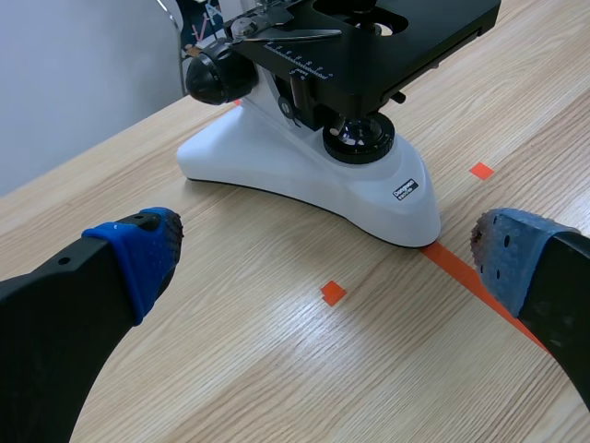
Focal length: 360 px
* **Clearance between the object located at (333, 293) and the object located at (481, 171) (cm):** 19.4 centimetres
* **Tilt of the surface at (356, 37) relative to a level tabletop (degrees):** 5 degrees
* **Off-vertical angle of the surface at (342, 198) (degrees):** 10 degrees
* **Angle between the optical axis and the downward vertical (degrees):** 37 degrees
